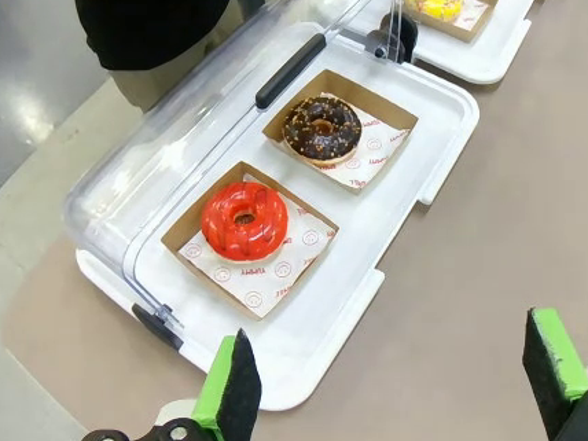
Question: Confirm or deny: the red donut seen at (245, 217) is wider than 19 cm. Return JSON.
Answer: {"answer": false}

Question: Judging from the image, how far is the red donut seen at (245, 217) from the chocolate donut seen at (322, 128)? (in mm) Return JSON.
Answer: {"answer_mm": 144}

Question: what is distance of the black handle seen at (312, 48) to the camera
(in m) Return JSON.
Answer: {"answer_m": 0.416}

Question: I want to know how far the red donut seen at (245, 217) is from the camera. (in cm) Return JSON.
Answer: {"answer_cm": 51.7}

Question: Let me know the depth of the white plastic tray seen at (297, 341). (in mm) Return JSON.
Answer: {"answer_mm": 476}

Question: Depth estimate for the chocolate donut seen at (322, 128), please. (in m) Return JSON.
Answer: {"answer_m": 0.584}

